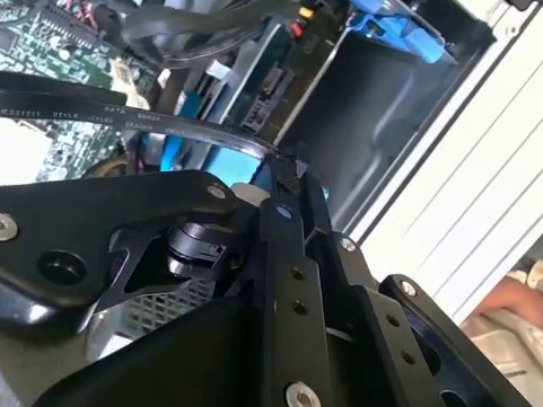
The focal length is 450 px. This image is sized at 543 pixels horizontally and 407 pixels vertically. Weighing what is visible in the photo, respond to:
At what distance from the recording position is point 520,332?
63.0 centimetres

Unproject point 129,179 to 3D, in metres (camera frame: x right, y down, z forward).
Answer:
(-0.031, -0.005, 0.098)

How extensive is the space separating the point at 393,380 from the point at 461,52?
5.75 inches

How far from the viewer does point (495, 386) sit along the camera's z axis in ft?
0.296

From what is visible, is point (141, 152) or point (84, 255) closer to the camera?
point (84, 255)

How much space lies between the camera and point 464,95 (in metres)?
0.168

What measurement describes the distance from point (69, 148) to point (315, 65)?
7.80 inches

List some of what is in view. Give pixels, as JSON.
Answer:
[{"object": "flat black cable", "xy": [105, 113]}]

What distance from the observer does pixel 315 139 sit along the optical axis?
25.7 centimetres

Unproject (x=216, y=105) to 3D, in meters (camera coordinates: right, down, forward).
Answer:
(-0.025, -0.045, 0.205)

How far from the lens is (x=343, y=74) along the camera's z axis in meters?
0.263

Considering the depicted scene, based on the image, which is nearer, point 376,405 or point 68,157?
point 376,405

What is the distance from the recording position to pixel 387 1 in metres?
0.165

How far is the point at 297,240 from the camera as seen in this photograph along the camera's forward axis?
0.350 ft

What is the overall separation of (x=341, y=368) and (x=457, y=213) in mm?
360

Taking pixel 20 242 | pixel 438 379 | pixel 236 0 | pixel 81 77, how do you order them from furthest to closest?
1. pixel 81 77
2. pixel 236 0
3. pixel 438 379
4. pixel 20 242

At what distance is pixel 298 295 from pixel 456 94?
120 millimetres

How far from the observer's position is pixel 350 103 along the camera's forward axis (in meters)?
0.243
